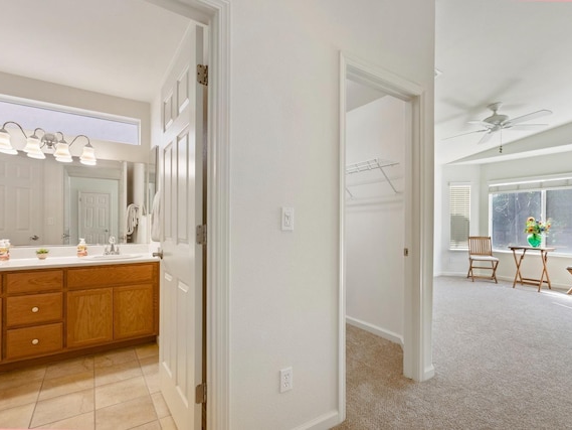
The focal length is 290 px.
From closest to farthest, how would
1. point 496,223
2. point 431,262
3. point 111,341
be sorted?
point 431,262
point 111,341
point 496,223

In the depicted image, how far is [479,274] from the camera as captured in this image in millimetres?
6072

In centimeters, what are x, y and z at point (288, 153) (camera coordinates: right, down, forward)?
(1, -32, 150)

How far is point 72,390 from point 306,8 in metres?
2.92

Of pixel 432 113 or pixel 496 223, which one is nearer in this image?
pixel 432 113

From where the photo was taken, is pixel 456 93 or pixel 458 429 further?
pixel 456 93

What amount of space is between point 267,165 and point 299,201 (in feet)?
0.84

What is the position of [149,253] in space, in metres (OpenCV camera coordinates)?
(-1.55, 0.43, 3.31)

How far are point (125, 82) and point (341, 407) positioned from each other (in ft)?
10.9

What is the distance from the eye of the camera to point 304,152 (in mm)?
1561

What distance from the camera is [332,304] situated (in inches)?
65.1

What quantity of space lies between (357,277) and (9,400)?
305 cm

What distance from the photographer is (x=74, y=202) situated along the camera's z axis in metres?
3.03

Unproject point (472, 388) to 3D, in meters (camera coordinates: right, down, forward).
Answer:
(1.32, 1.22, 1.99)

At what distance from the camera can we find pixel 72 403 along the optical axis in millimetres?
1927

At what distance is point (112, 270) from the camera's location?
2659 mm

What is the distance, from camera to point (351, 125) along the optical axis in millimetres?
3559

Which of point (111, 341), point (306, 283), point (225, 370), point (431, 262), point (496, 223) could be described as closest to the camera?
point (225, 370)

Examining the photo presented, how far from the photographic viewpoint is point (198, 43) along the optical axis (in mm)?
1438

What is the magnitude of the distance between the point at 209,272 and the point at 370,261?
7.49ft

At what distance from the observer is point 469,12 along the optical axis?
225 cm

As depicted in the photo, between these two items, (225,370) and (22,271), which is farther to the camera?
(22,271)

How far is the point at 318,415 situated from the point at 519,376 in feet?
5.59
